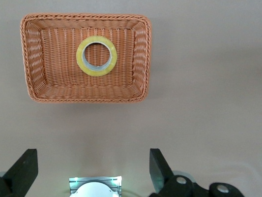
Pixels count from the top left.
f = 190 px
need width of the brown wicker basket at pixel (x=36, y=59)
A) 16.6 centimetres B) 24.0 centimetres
B
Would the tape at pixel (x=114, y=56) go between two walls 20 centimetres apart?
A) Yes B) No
A
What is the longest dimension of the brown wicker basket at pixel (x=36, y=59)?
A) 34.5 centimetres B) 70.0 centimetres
A
